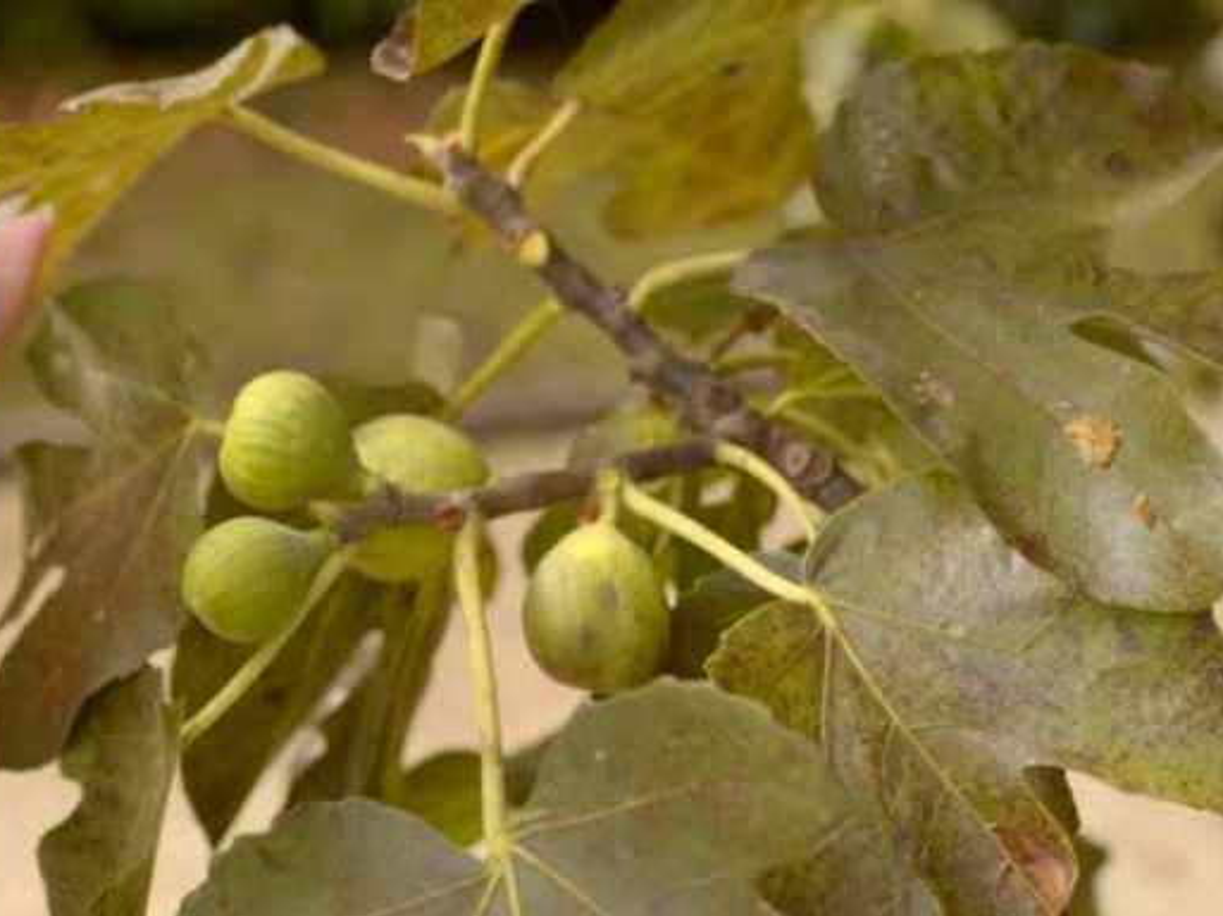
The Euclidean distance from the brown branch located at (x=647, y=344) to the cluster of figs located at (x=404, y=456) measures 83 millimeters.
The depth of the large dark green leaf located at (x=992, y=313) is 917 millimeters.
The distance separating the unripe fig located at (x=597, y=611) and the yellowing leaf located at (x=98, y=511) is roughly 158 millimeters.
The distance from the camera to the surface at (x=1054, y=158) is 954 millimeters.
The z-distance from the camera to the brown branch located at (x=647, y=344) is 970 millimeters.
